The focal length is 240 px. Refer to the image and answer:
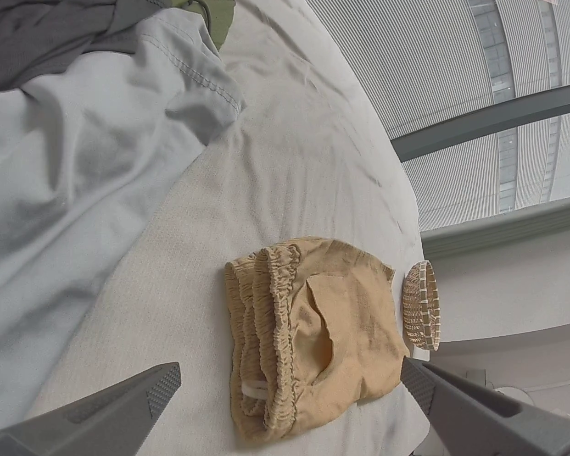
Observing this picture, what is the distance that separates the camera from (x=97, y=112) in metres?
0.11

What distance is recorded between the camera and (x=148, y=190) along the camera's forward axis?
14.6 cm

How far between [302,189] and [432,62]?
48.15 inches

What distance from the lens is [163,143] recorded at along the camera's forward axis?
0.551 feet

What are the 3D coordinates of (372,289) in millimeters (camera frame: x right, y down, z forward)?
(156, 108, 399)

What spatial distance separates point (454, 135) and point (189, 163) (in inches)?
58.67

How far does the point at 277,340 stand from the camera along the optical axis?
0.15m

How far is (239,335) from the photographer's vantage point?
175 millimetres

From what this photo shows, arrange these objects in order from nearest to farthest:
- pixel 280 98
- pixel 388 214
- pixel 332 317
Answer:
pixel 332 317 → pixel 280 98 → pixel 388 214

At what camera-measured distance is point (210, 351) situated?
161 mm

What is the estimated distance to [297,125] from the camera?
0.36 metres

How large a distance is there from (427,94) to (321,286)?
4.468ft

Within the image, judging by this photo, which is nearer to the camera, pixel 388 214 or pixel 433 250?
pixel 388 214

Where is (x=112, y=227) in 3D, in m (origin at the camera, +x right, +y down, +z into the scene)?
(-0.099, -0.002, 0.118)

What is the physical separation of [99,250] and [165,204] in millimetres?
66

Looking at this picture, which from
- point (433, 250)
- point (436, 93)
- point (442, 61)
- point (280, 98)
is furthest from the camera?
point (433, 250)

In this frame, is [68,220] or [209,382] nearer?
[68,220]

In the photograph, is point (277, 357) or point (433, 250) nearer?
point (277, 357)

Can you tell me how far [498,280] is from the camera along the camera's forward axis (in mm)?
1452

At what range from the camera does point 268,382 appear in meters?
0.15

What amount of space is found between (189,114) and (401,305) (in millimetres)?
647

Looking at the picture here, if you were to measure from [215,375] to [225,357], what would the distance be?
0.054ft

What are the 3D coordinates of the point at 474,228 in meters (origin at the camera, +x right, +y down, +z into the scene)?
(1.429, -0.018, 1.497)
